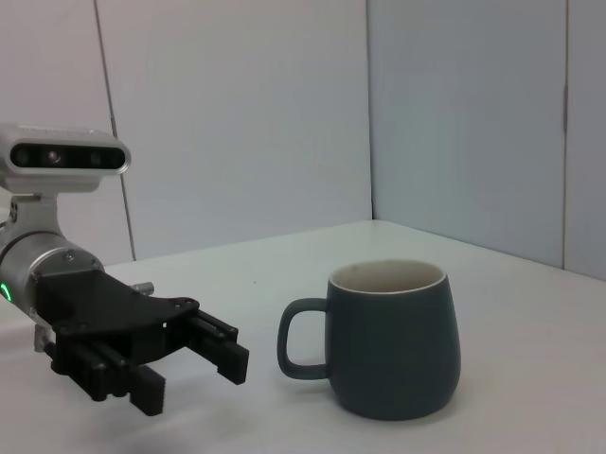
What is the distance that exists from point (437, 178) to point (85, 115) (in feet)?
1.586

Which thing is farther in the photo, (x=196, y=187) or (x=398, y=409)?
(x=196, y=187)

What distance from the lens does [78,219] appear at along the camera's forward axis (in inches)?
30.55

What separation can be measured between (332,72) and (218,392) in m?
0.613

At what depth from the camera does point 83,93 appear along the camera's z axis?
75.2 cm

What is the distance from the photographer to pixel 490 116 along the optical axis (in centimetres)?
70.1

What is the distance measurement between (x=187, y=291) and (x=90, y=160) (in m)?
0.281

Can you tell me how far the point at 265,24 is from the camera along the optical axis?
32.99 inches

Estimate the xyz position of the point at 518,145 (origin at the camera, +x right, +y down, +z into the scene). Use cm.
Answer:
(24.2, -9.7, 67.0)

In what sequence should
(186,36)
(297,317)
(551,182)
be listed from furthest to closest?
1. (186,36)
2. (551,182)
3. (297,317)

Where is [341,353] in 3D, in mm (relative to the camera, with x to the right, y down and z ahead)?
(21, 82, 376)

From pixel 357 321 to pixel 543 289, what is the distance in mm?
299

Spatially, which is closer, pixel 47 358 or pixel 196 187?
pixel 47 358

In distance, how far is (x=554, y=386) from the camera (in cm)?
39.4

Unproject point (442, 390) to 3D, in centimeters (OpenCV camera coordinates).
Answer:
(8.6, 10.4, 37.2)

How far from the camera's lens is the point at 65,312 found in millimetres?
349

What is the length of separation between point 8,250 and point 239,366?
0.637ft

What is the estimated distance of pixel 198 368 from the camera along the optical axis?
458 mm

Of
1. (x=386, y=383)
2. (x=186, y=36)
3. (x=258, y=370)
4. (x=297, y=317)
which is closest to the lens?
(x=386, y=383)

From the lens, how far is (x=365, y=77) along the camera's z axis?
924mm

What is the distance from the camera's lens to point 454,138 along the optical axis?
76.8cm

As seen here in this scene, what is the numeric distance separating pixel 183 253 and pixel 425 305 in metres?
0.537

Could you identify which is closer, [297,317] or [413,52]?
[297,317]
